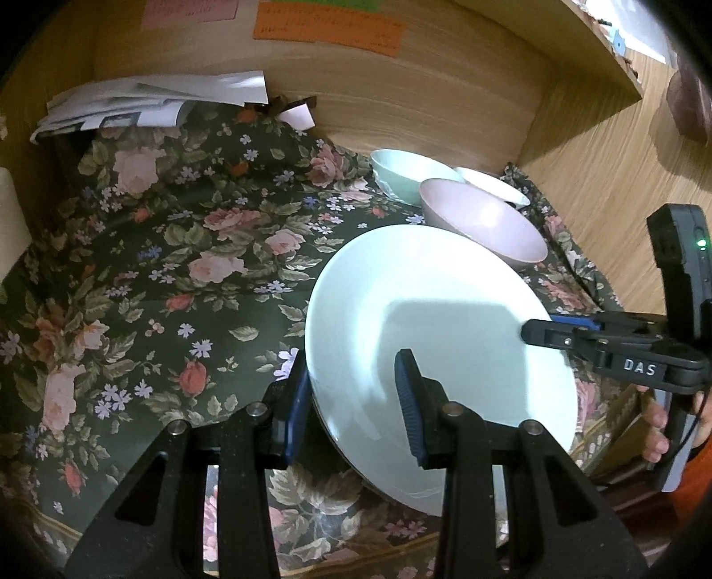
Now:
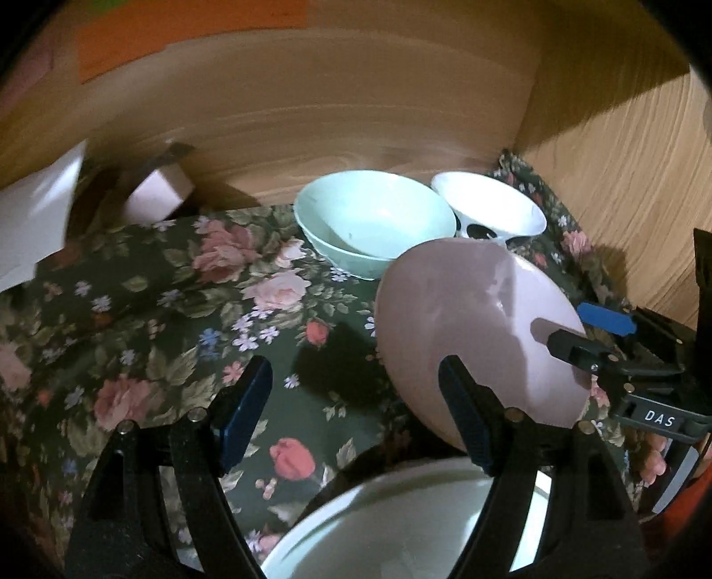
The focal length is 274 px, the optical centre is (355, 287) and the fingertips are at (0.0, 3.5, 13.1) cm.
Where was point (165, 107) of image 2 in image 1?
[305, 75]
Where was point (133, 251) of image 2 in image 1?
[283, 135]
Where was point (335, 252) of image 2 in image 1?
[394, 177]
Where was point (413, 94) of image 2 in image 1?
[449, 112]
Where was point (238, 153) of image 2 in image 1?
[338, 118]
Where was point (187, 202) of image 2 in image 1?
[310, 130]
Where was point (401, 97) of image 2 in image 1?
[441, 112]
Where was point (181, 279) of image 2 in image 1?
[300, 166]
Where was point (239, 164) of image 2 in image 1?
[337, 125]
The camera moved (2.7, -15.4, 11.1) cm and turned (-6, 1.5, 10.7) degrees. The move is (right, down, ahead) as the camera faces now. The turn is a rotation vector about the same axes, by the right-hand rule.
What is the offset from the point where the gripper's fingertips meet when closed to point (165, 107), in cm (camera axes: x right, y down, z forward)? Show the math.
Match in image 1: (305, 75)
Lens distortion: too large to triangulate
Estimated depth ≈ 14.9 cm
Right of the camera ≈ -16.0 cm
Down from the camera ≈ -15.1 cm
Offset = (right, down, depth) - fingertips = (-16.0, -15.1, 14.9) - (0.0, 3.5, 13.1) = (-16.0, -18.6, 1.8) cm
Between the fingers? no
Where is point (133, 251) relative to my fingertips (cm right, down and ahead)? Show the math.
Match in image 1: (283, 135)
Lens distortion: too large to triangulate
Estimated depth ≈ 13.6 cm
Right of the camera ≈ -14.8 cm
Down from the camera ≈ -2.4 cm
Offset = (right, down, depth) - fingertips = (-14.8, -2.4, 13.6) - (0.0, 3.5, 13.1) = (-14.8, -5.9, 0.5) cm
Between the fingers? no
